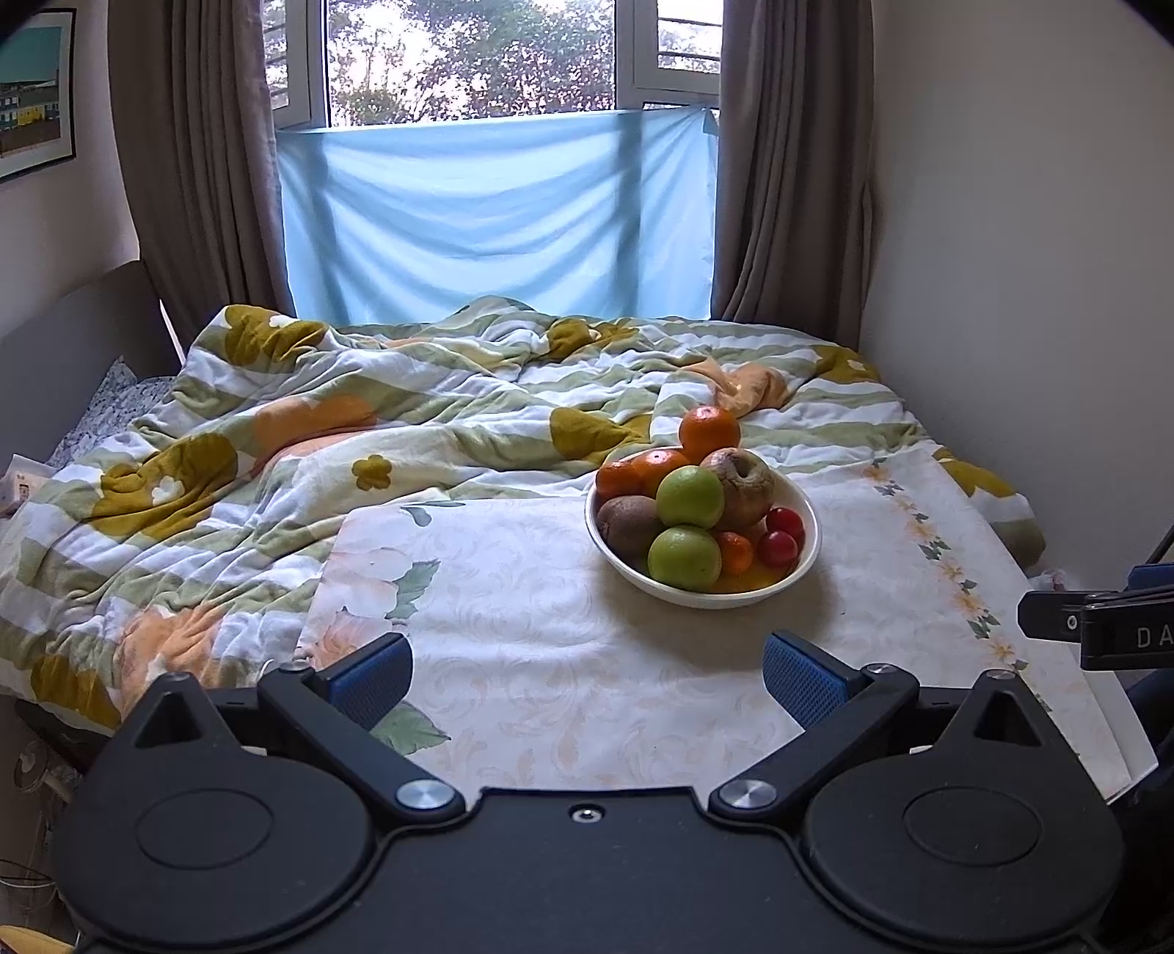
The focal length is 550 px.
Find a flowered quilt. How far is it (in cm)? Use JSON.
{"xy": [177, 548], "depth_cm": 70.1}
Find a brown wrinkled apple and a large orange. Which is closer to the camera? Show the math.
Brown wrinkled apple: pixel (748, 481), depth ≈ 43.1 cm
Large orange: pixel (711, 428), depth ≈ 47.4 cm
Depths: 43.1 < 47.4
Closer: brown wrinkled apple
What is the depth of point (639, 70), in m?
1.160
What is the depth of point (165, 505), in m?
0.750
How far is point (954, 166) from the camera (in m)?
0.826
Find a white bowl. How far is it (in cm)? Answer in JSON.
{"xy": [789, 494], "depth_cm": 46.9}
